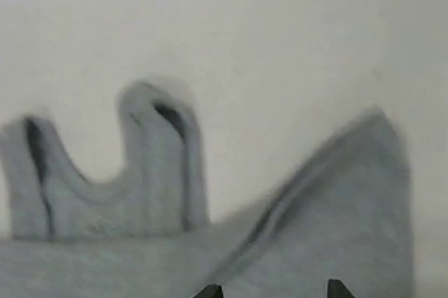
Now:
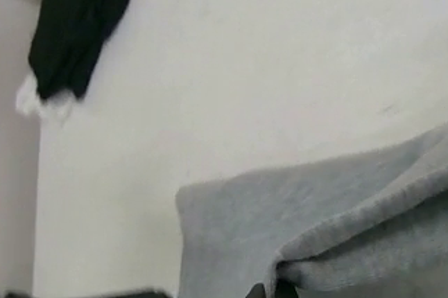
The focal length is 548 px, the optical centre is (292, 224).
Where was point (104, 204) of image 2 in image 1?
out of view
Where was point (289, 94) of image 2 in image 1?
out of view
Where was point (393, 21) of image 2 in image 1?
out of view
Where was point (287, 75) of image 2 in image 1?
out of view
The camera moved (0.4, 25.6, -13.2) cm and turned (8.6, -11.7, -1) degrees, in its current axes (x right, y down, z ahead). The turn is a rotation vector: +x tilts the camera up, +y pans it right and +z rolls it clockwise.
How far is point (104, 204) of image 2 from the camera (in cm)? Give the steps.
Same point in image 1: out of view, so can't triangulate
Depth by eye ≈ 62.2 cm
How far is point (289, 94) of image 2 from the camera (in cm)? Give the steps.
Same point in image 1: out of view, so can't triangulate
Depth by eye ≈ 41.0 cm
